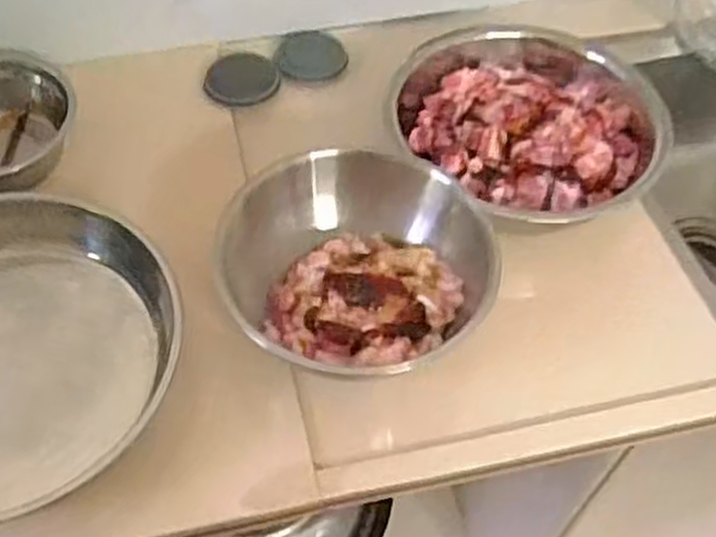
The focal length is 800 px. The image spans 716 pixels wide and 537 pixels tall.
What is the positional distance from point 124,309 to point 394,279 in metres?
0.23

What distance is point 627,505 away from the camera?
127.0 cm

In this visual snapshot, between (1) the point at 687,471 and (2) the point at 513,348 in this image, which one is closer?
(2) the point at 513,348

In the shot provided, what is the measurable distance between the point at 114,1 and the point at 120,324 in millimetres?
468

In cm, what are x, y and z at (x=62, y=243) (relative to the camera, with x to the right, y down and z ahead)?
(-26.0, -2.2, 68.3)

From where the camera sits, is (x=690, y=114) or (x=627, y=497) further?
(x=627, y=497)

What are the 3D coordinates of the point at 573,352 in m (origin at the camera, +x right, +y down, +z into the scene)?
(0.215, 0.085, 0.811)

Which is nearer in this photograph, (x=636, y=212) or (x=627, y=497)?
(x=636, y=212)

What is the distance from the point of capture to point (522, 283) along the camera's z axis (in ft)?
2.77

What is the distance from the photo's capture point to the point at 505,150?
0.75 metres

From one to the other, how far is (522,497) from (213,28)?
0.85 meters

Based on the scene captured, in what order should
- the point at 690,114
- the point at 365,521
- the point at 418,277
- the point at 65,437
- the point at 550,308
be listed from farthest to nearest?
the point at 365,521 > the point at 690,114 > the point at 550,308 > the point at 418,277 > the point at 65,437

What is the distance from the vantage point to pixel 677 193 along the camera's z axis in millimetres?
1063

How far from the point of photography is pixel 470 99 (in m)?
0.79

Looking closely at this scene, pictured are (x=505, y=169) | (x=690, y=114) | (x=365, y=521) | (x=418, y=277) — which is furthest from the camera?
(x=365, y=521)

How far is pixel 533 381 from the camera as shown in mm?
838

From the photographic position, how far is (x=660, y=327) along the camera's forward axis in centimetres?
75.0

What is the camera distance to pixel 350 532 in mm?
1242

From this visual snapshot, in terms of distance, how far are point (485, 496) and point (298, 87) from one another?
769mm

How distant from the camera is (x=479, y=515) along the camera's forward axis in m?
1.30

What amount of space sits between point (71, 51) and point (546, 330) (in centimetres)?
63.2

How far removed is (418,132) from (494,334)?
0.23m

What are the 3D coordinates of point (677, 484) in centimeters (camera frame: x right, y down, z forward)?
(50.3, 34.0, 128.8)
